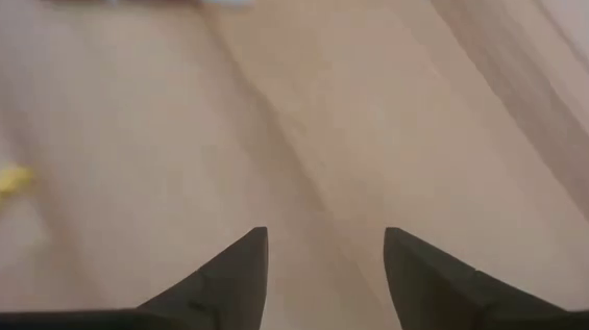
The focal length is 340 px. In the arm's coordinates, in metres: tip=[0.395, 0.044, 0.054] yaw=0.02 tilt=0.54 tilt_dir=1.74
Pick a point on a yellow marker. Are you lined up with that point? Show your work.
Yellow marker: pixel (6, 182)
Going straight down, the gripper lands at: (329, 243)
Error right in the image ~ -0.180 m
Error up in the image ~ 0.033 m
Image right, in the arm's axes = (cos(yaw), sin(yaw)) = (cos(0.02), sin(0.02)) = (1.000, 0.020)
Image up, in the arm's axes = (-sin(yaw), cos(yaw)) = (-0.020, 1.000)
Move = error right * image right + error up * image up = -0.180 * (1.000, 0.020) + 0.033 * (-0.020, 1.000) = (-0.181, 0.029) m
Goal = tip + move = (0.395, 0.044) + (-0.181, 0.029) = (0.214, 0.073) m
Distance to move = sqrt((-0.181)**2 + 0.029**2) = 0.183 m
Lined up (within 0.02 m)? 0.183 >= 0.02, so no
